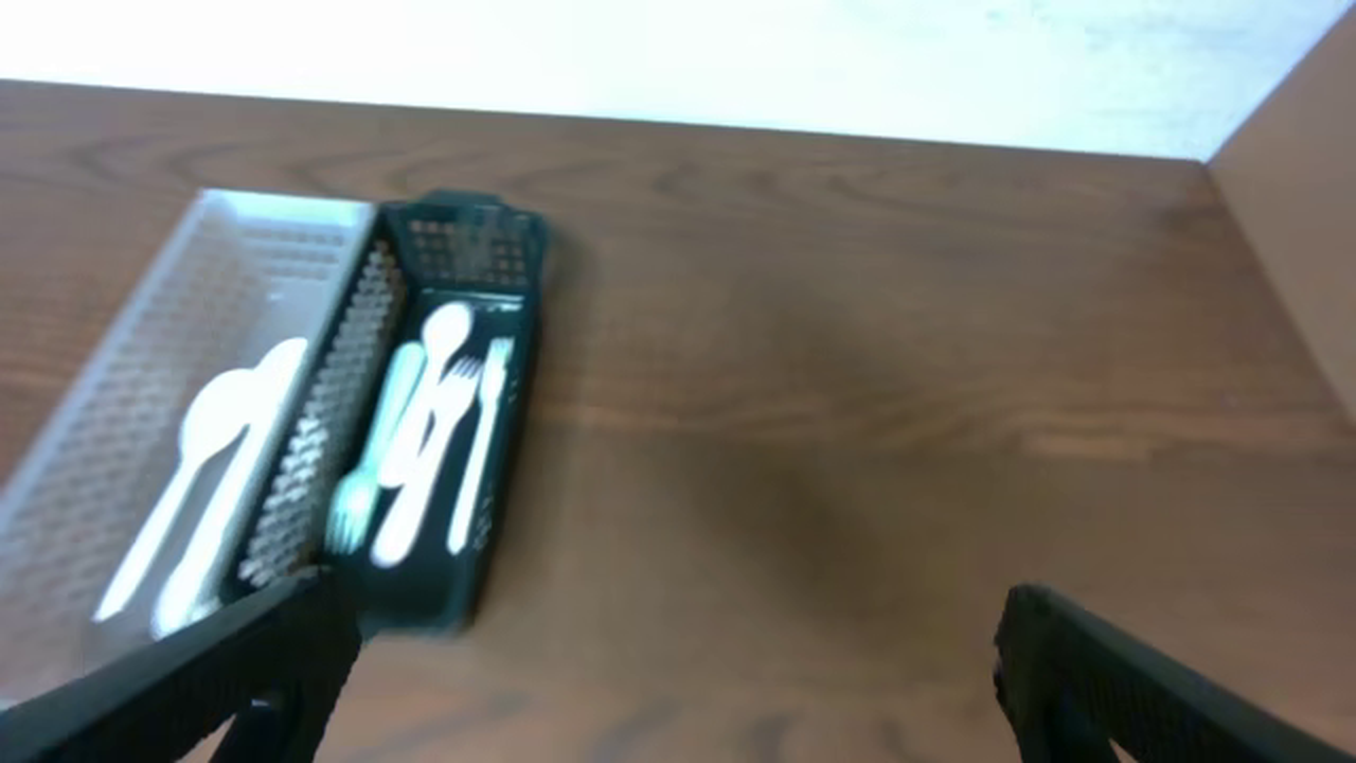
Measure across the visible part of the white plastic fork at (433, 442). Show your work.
Actual size ≈ 15.8 cm
Edge pixels: (382, 567), (469, 358)
Size in pixels = √((469 - 382)² + (567 - 358)²) = 226 px
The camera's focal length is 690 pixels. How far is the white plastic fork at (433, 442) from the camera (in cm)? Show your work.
Depth = focal length · actual size / size in pixels = 690 · 15.8 / 226 = 48.2 cm
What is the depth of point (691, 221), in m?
0.612
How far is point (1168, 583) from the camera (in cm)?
45.2
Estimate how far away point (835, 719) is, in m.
0.400
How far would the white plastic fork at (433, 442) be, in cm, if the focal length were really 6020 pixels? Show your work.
Depth = focal length · actual size / size in pixels = 6020 · 15.8 / 226 = 420.9 cm
